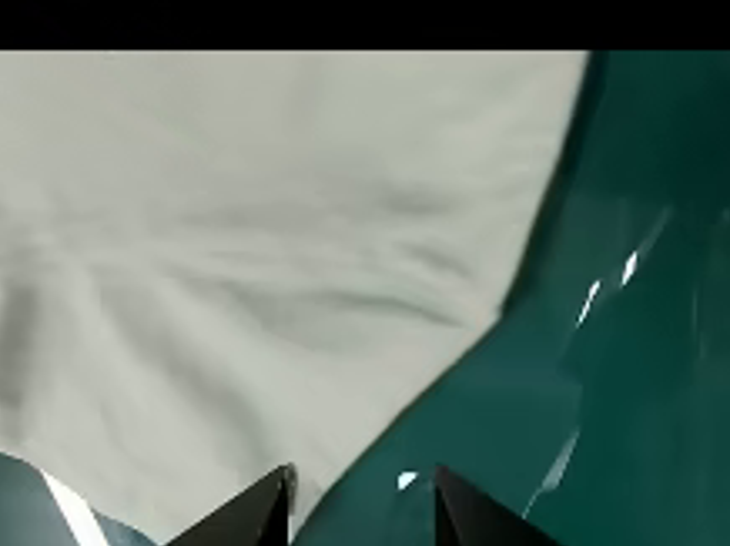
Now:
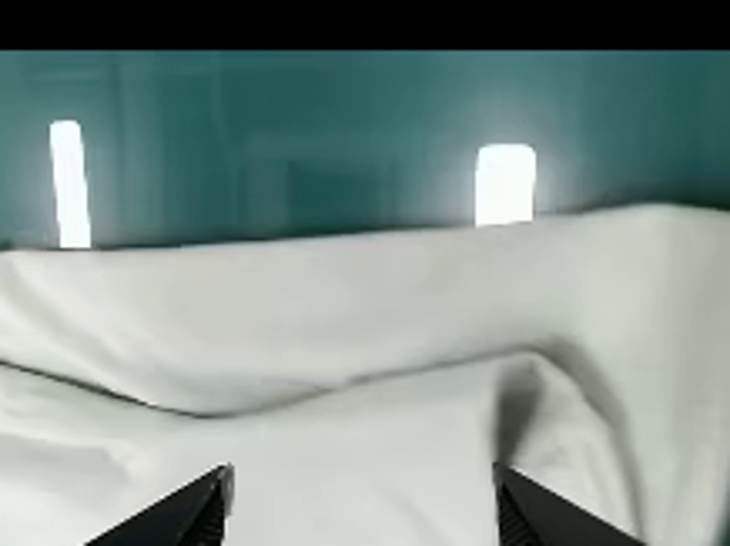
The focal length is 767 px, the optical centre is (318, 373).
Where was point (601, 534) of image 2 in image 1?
on the gripper
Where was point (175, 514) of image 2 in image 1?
on the gripper
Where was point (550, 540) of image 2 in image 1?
on the gripper
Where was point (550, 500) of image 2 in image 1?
on the gripper
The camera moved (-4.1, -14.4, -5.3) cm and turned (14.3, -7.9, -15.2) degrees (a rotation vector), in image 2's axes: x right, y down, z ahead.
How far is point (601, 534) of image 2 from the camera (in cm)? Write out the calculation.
In image 1: it moves with the camera, so can't triangulate
Depth by eye: about 13.2 cm
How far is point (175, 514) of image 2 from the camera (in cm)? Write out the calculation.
In image 1: it moves with the camera, so can't triangulate
Depth by eye: about 13.9 cm
